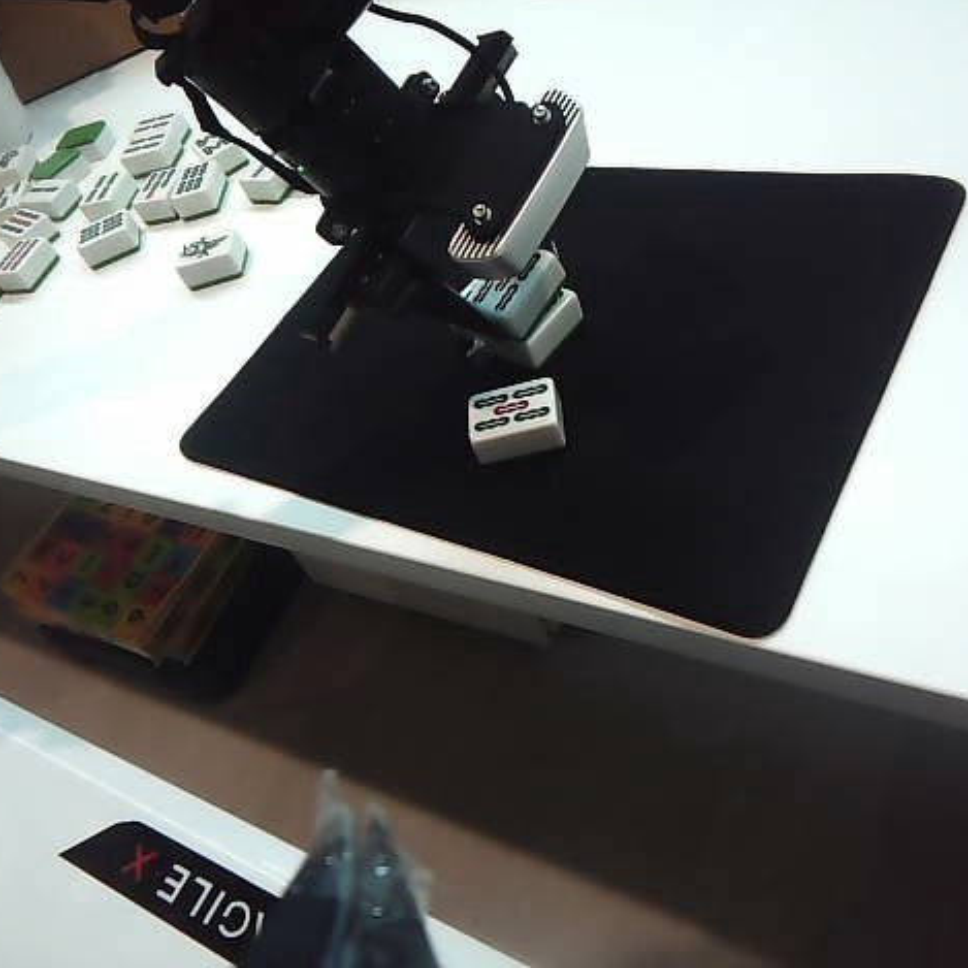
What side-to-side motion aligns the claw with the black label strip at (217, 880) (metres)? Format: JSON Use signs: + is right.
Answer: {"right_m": -0.086}
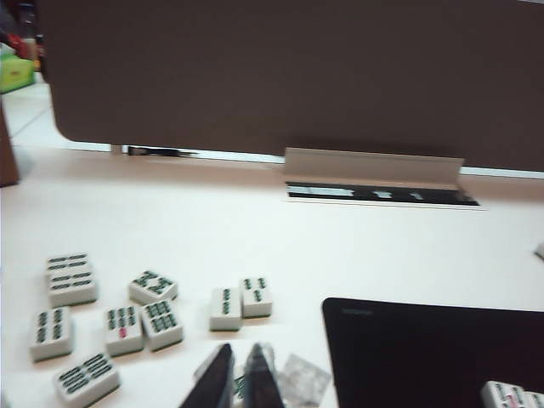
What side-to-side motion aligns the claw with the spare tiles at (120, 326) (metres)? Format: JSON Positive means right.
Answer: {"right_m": -0.146}
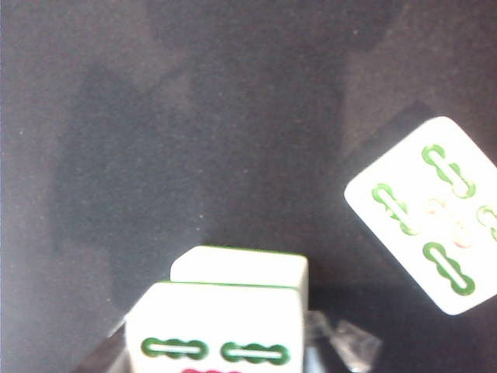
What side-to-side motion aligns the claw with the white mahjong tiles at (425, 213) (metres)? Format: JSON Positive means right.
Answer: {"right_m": 0.055}
